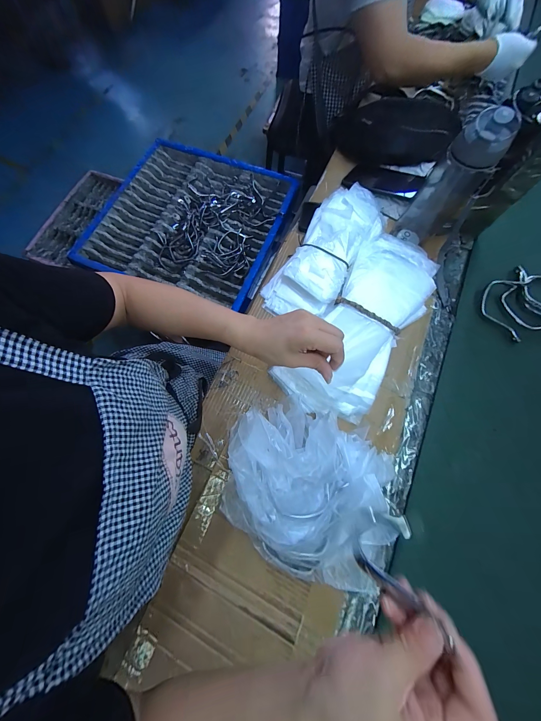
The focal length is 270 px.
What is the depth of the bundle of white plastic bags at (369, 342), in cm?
47.9
